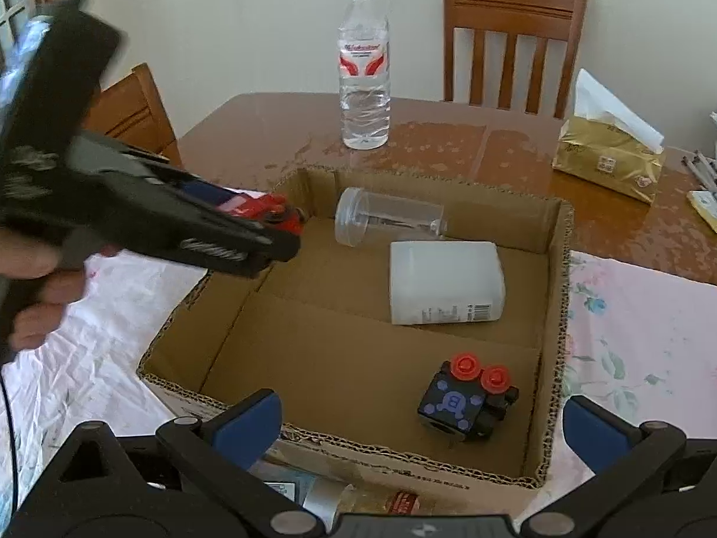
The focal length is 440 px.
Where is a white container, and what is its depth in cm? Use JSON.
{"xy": [439, 282], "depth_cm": 31.4}
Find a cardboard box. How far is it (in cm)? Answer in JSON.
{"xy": [306, 330], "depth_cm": 33.2}
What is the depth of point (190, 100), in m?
1.491
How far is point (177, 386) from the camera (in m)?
0.229
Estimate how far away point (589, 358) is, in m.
0.331
